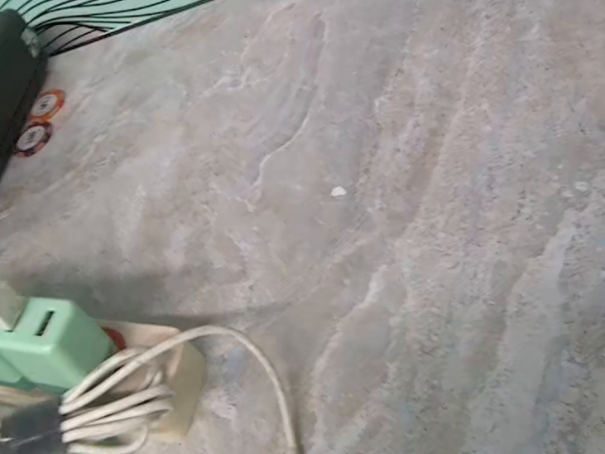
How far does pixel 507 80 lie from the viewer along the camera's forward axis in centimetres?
37.3

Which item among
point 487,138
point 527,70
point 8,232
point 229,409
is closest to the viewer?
point 229,409

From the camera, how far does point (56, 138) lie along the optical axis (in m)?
0.456

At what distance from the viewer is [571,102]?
35.0cm

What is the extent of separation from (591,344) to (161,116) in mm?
320

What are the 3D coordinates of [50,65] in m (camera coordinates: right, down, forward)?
(-0.259, -0.155, 0.535)

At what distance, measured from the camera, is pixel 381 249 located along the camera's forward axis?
0.319 metres

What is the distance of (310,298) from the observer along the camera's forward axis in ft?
1.017

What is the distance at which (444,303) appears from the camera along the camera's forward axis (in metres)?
0.293

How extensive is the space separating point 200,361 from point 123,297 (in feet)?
0.253

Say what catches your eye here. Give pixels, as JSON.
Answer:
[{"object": "white cable", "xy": [289, 425]}]

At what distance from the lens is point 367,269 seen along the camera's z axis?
31.4 centimetres

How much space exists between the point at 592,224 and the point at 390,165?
10.8 centimetres

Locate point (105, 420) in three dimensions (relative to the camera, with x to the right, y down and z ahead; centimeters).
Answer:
(-8.5, 7.7, 23.1)

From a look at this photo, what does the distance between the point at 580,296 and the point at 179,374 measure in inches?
7.47

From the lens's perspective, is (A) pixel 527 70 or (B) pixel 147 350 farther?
(A) pixel 527 70

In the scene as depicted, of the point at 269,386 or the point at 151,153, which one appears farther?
the point at 151,153

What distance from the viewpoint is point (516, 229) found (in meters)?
0.309
